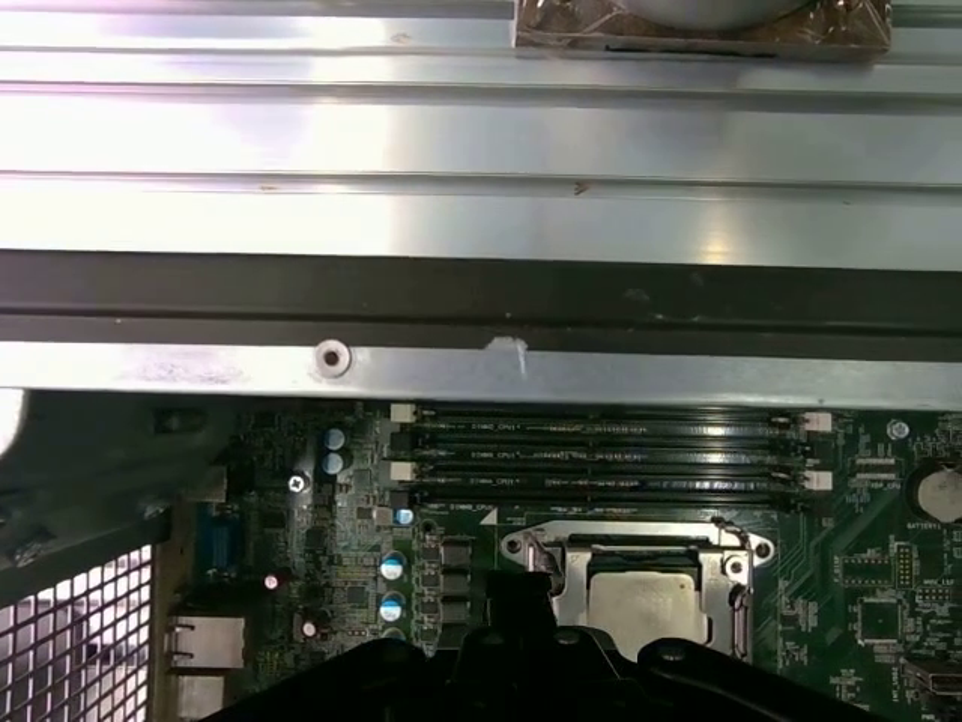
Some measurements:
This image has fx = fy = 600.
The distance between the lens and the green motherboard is 22.4 cm.
